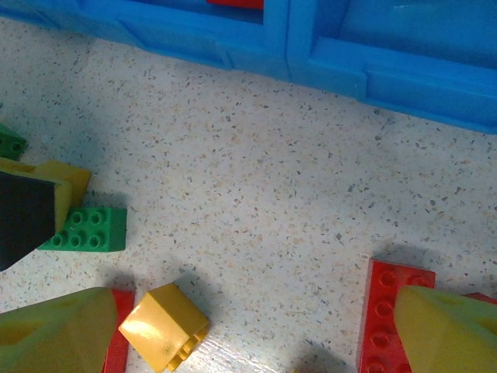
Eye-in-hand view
**Question:** If a laser pointer held at the small green brick near (94, 229) put its dot on the small red lego near (380, 351), in which direction across the image was it shining, right or left?
A) right B) left
**Answer:** A)

**Question:** Would a block dropped immediately to the image-left of the yellow lego near (165, 326) crowd the space between the yellow lego near (165, 326) and the small red lego near (380, 351)?
A) yes B) no
**Answer:** B)

**Question:** Scanning the camera image from right to left, does the small green brick near (94, 229) show up later than the gripper?
A) yes B) no
**Answer:** A)

